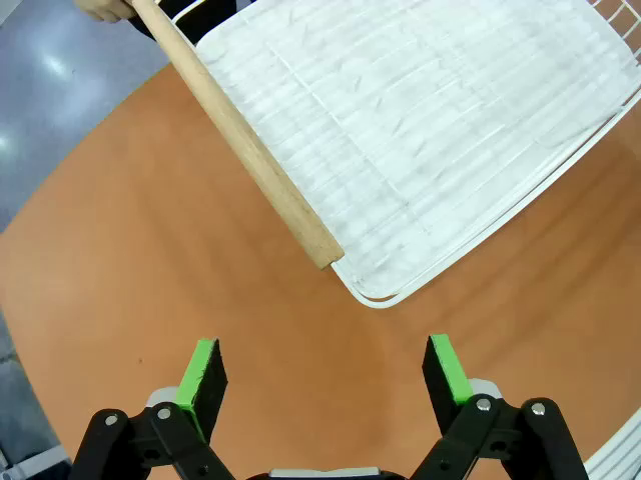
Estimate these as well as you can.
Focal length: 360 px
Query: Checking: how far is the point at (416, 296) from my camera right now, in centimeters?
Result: 28.8 cm
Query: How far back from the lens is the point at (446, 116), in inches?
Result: 11.7 in
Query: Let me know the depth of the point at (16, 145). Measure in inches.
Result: 52.2 in
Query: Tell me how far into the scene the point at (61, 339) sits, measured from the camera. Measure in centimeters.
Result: 32.2 cm
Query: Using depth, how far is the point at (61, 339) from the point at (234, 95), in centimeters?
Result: 32.2 cm
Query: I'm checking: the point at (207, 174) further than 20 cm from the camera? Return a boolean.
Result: true
